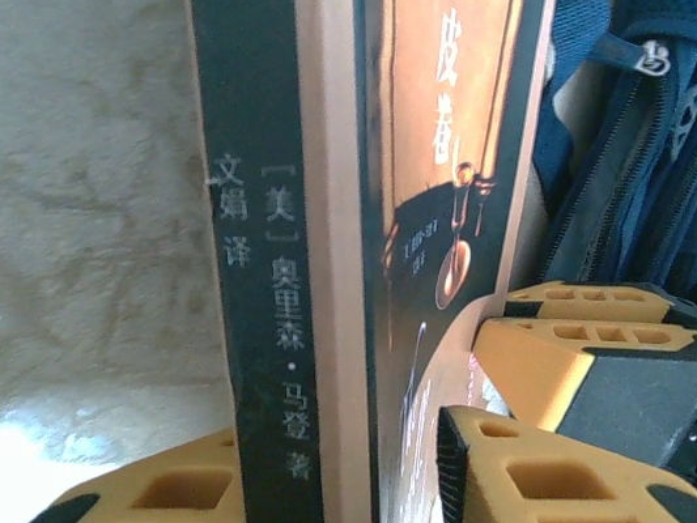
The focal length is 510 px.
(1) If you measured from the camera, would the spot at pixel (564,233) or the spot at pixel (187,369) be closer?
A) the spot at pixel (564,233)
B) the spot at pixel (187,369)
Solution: B)
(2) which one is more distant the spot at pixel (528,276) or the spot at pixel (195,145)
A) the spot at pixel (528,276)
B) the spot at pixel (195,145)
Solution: A)
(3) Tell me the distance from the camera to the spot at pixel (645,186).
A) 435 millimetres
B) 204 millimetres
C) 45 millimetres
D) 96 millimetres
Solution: B)
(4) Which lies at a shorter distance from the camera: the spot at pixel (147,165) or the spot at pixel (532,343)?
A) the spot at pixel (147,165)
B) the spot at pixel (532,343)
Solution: A)
